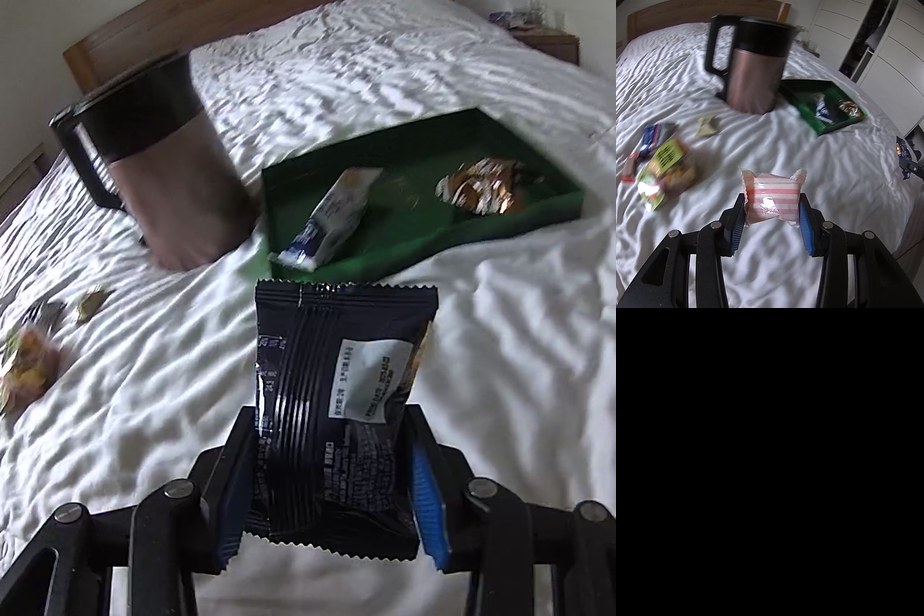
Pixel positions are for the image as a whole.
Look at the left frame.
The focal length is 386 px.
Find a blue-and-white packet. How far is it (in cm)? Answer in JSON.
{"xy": [335, 215], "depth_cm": 33.5}
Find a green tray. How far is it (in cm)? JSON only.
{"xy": [400, 261], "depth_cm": 31.0}
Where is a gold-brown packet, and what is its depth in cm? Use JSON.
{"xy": [484, 185], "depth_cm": 31.3}
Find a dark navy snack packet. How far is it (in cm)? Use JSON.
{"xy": [322, 391], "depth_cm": 10.4}
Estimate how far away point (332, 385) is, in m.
0.105
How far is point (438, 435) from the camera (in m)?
0.212
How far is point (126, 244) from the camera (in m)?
0.488
